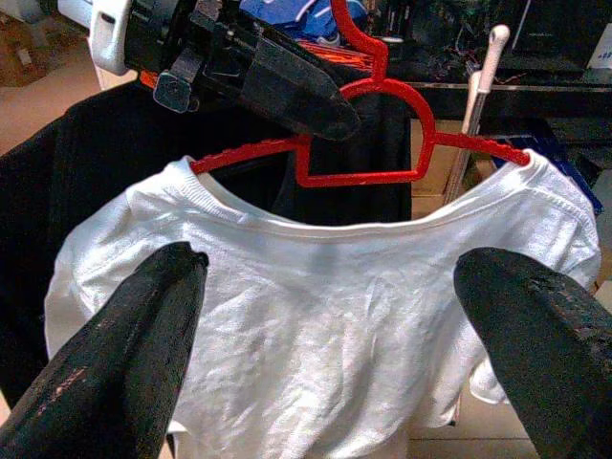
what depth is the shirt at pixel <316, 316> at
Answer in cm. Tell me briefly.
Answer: Maybe 30.2 cm.
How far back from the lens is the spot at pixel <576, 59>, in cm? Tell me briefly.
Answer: The depth is 81.6 cm.
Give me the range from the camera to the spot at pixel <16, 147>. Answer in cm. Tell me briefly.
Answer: Somewhere near 24.6 cm.
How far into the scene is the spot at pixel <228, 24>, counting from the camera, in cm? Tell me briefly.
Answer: Looks like 15.3 cm.
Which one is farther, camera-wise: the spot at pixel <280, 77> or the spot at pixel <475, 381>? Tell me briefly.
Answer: It's the spot at pixel <475, 381>.
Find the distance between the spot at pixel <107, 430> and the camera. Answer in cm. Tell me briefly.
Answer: Around 6.0 cm.
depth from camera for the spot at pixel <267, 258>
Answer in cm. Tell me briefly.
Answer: Around 26.1 cm.
